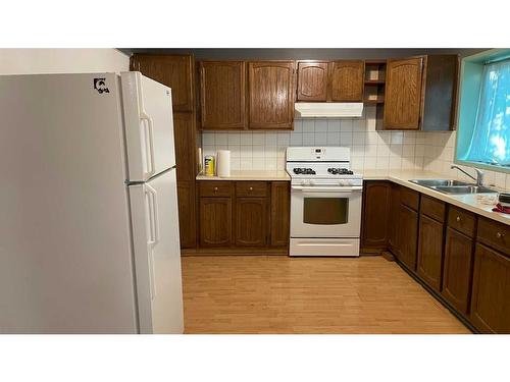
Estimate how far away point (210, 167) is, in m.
3.971
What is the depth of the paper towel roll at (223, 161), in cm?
389.1
